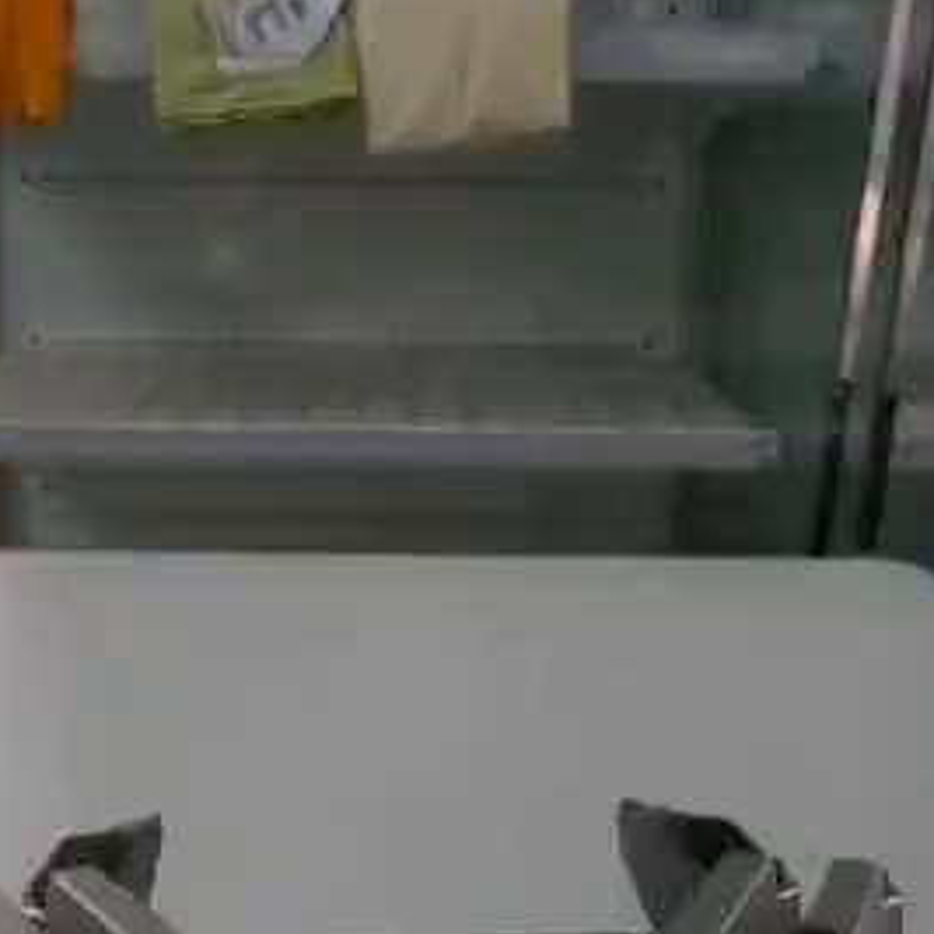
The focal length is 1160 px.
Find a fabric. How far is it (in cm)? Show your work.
Pixel: (463, 22)
Endpoints: (360, 60), (566, 47)
Span in pixels = √((566 − 360)² + (60 − 47)²) = 206 px
Actual span ≈ 18.7 cm
Distance from the camera = focal length × actual span ÷ span in pixels = 1160 × 18.7 ÷ 206 = 105.3 cm
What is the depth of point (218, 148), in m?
1.43
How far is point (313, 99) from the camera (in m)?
1.04
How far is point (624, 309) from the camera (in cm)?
148.8
